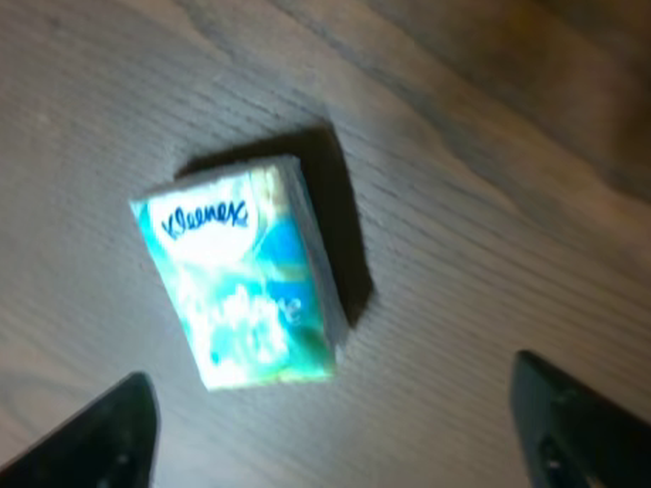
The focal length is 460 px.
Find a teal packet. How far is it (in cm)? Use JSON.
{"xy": [227, 223], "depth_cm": 13.7}
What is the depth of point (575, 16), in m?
0.118
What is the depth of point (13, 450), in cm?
27.3
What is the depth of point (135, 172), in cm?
17.1
